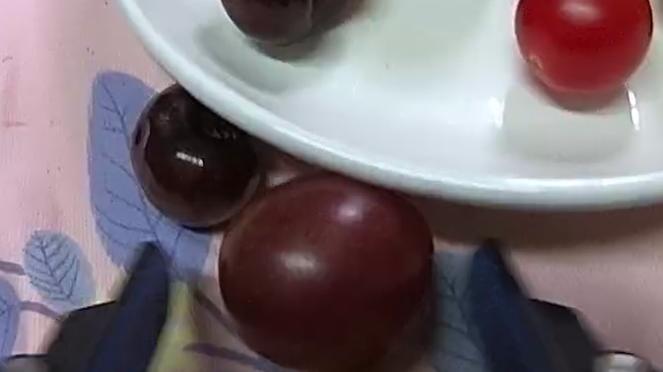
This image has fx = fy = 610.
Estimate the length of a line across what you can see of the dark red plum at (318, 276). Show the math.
Actual span ≈ 3.9 cm
Edge pixels: (218, 276), (434, 276)
Span in pixels = 434 - 218 = 216 px
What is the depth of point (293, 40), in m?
0.15
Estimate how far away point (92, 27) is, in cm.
18.7
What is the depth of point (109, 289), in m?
0.14
